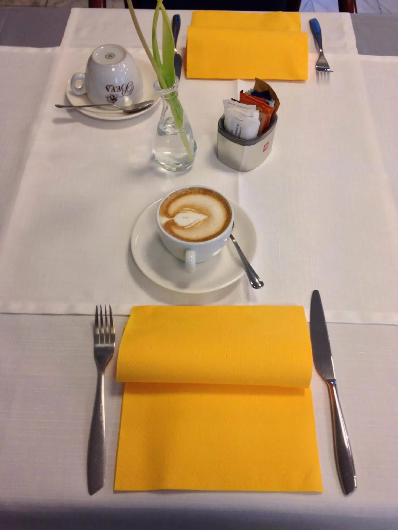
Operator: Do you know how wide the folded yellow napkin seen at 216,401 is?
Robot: 19.6 cm.
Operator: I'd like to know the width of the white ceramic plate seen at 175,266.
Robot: 14.1 cm.
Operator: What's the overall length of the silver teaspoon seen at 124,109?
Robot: 14.0 cm.
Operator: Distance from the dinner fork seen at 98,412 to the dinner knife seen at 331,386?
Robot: 23.8 cm.
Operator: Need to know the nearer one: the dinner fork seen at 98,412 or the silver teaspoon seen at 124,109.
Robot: The dinner fork.
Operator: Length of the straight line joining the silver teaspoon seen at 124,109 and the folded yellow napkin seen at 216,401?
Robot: 43.2 cm.
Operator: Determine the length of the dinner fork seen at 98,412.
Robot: 18.6 cm.
